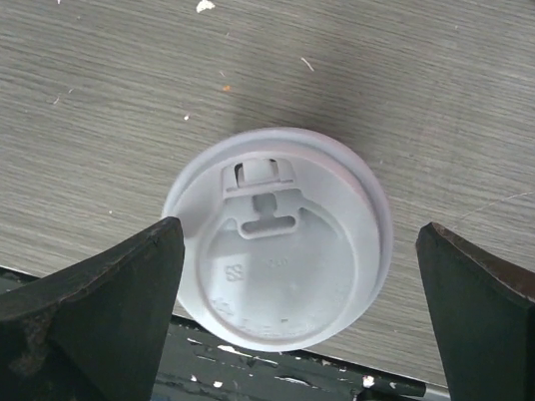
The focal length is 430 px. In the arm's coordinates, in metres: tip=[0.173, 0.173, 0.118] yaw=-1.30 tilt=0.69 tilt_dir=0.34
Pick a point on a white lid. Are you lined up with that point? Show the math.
White lid: at (276, 199)
Where the gripper would land if lowered straight down: (299, 231)
Offset right in the image ~ -0.007 m
Offset up in the image ~ 0.011 m
Image right, in the arm's axes = (cos(yaw), sin(yaw)) = (cos(-1.30), sin(-1.30)) = (0.267, -0.964)
Image up, in the arm's axes = (-sin(yaw), cos(yaw)) = (0.964, 0.267)
Move = offset right * image right + offset up * image up = -0.007 * (0.267, -0.964) + 0.011 * (0.964, 0.267) = (0.009, 0.010) m
Target = tip + move = (0.173, 0.173) + (0.009, 0.010) = (0.182, 0.183) m
Distance to move = sqrt(0.009**2 + 0.010**2) = 0.013 m
Lined up (within 0.02 m)? 0.013 < 0.02, so yes
